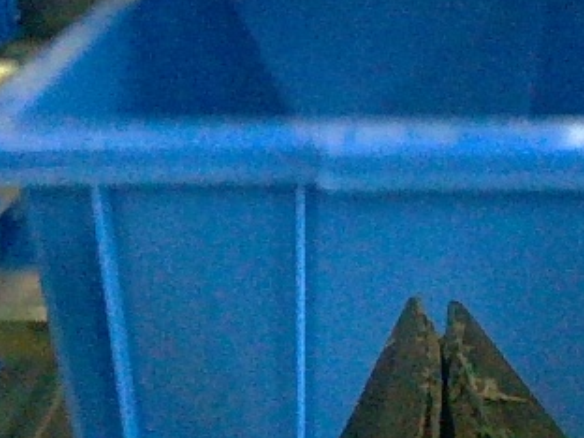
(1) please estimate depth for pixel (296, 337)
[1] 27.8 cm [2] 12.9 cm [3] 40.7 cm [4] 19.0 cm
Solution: [1]
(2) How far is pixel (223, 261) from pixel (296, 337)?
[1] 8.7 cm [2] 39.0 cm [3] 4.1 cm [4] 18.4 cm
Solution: [3]
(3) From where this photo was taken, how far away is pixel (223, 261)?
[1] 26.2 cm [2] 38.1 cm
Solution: [1]
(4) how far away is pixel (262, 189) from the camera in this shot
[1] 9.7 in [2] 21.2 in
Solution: [1]
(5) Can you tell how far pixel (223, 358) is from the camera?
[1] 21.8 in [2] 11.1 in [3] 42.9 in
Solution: [2]
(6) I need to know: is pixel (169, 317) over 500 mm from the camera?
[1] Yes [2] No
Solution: [2]
